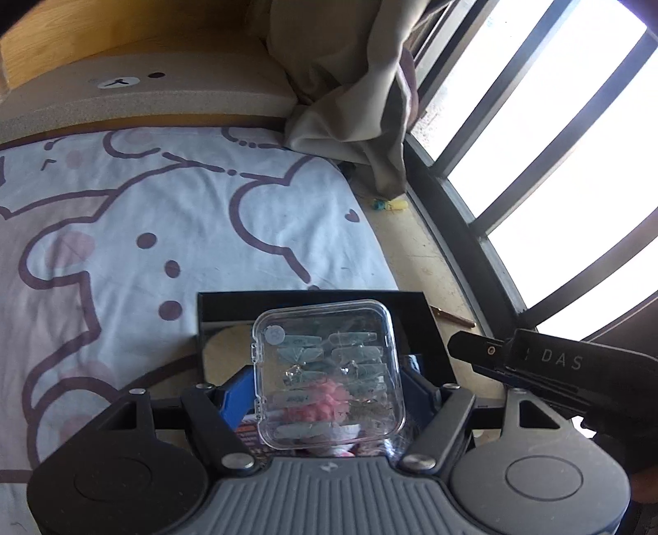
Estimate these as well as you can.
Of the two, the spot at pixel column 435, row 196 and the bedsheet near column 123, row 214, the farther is the spot at pixel column 435, row 196.
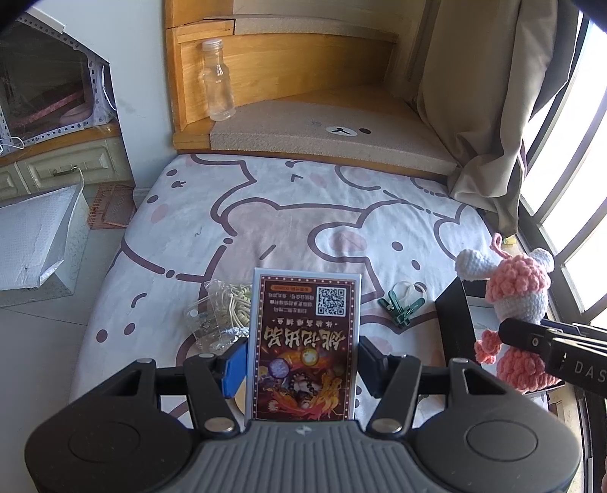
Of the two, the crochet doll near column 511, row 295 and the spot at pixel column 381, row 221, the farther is the spot at pixel column 381, row 221.
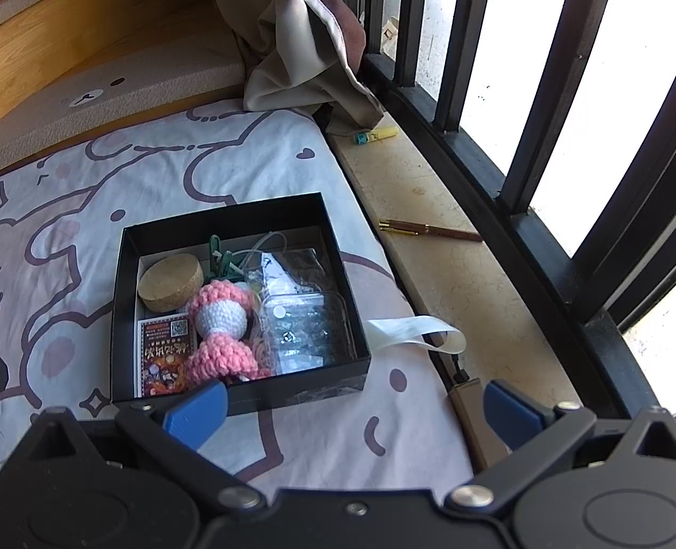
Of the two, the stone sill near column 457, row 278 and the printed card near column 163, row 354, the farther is the stone sill.
